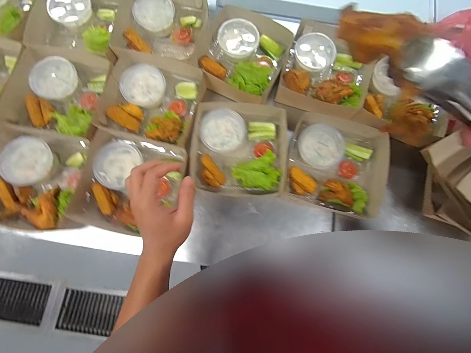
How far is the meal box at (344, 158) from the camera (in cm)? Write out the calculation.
Edges: (287, 153), (388, 175)
Physical size ≈ 24.3 cm
Apparent size = sqrt((388 - 287)^2 + (175 - 153)^2) = 103 px
Focal length ≈ 220 px
Distance from the camera = focal length * physical size / apparent size = 220 * 24.3 / 103 = 51.9 cm
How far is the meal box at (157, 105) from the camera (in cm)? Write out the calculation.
Edges: (105, 85), (196, 108)
Physical size ≈ 23.0 cm
Apparent size = sqrt((196 - 105)^2 + (108 - 85)^2) = 94 px
Distance from the camera = focal length * physical size / apparent size = 220 * 23.0 / 94 = 53.8 cm
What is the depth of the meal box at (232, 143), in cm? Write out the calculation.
Edges: (189, 148), (287, 148)
Physical size ≈ 23.3 cm
Apparent size = 287 - 189 = 98 px
Distance from the camera = focal length * physical size / apparent size = 220 * 23.3 / 98 = 52.3 cm
